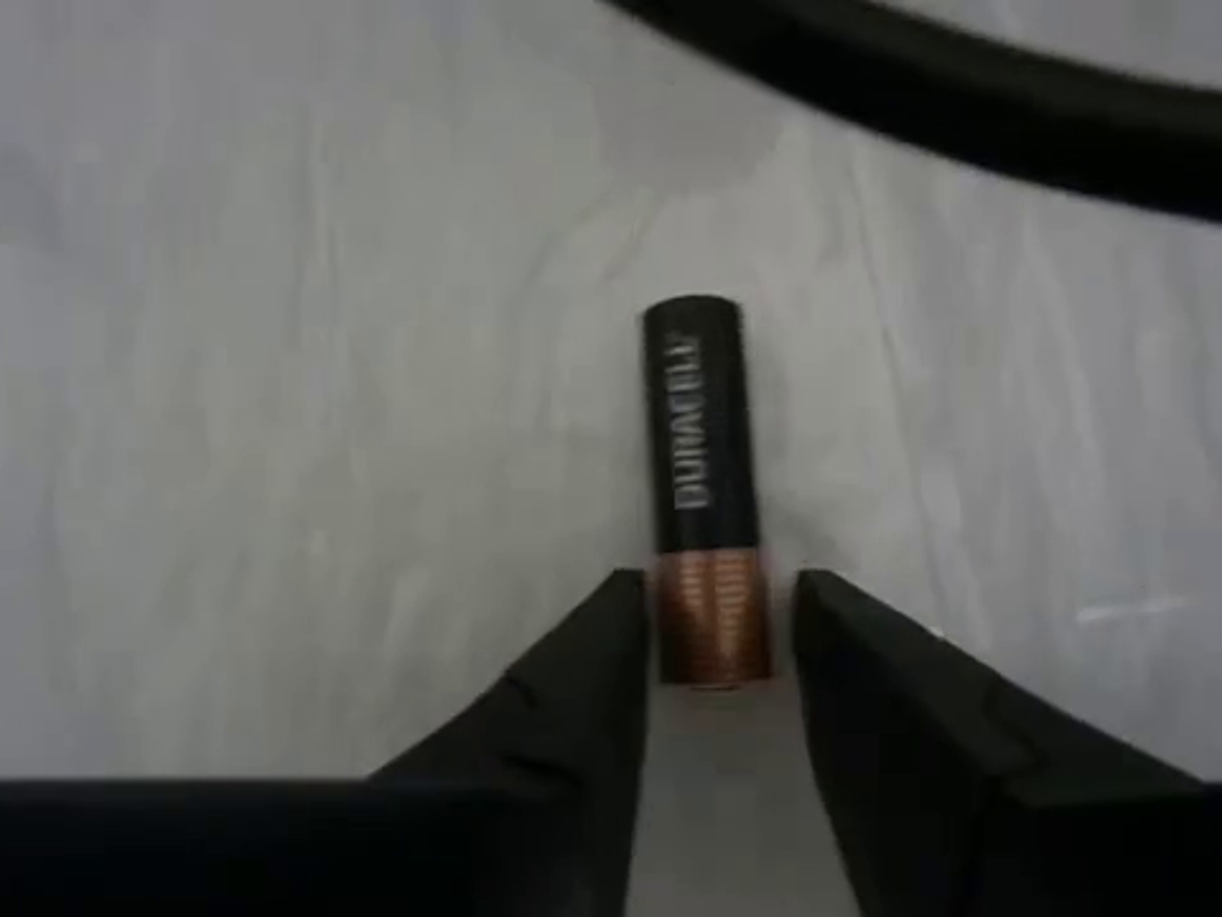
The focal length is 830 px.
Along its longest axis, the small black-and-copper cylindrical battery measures 1.9in.
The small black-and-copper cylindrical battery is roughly 0.5in across.
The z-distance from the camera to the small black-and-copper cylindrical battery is 3.9in.
